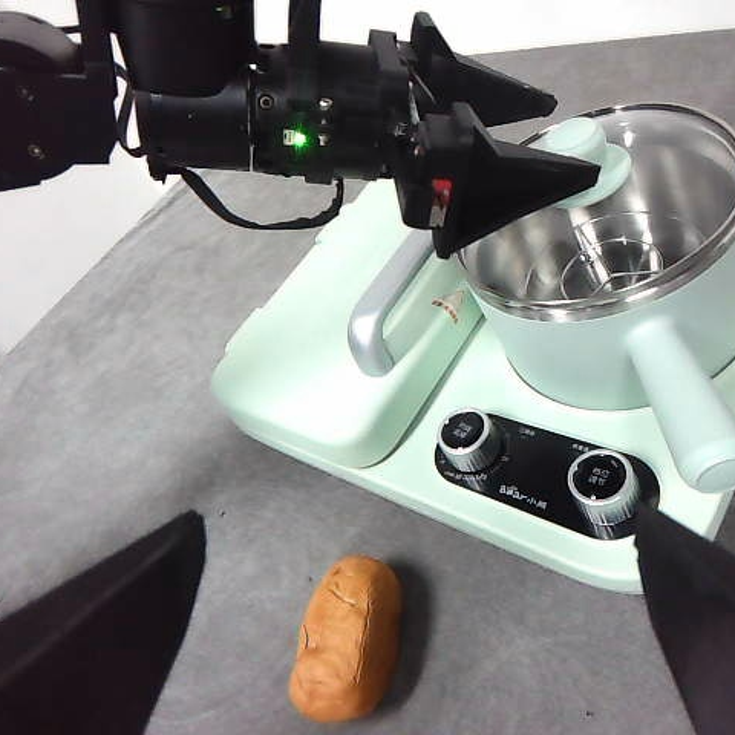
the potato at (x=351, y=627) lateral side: Left
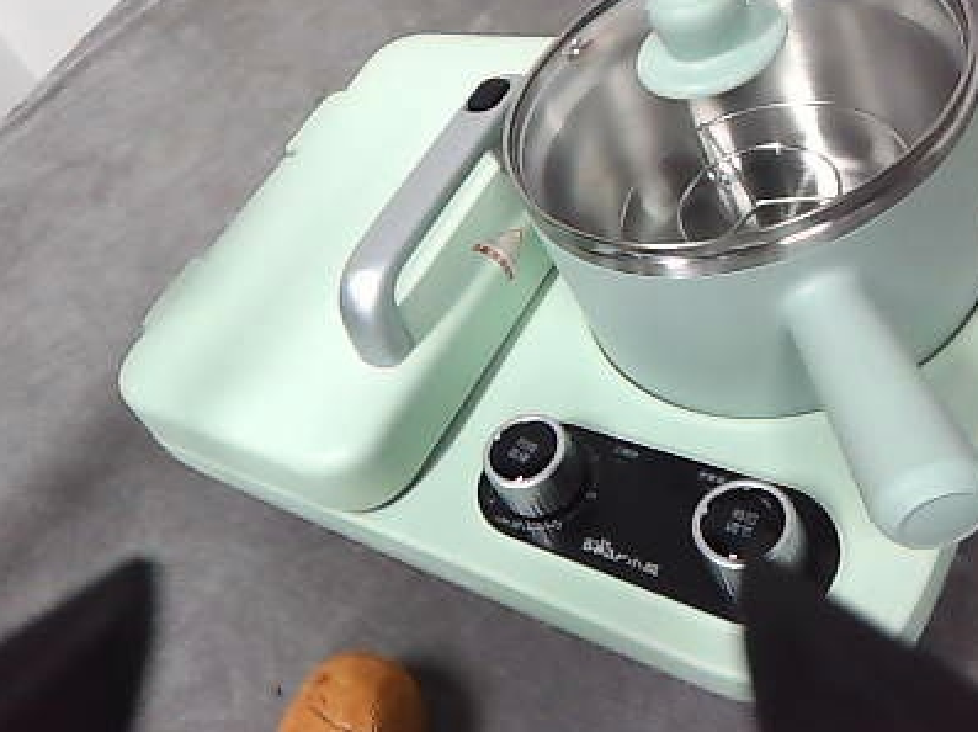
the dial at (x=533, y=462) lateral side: Right
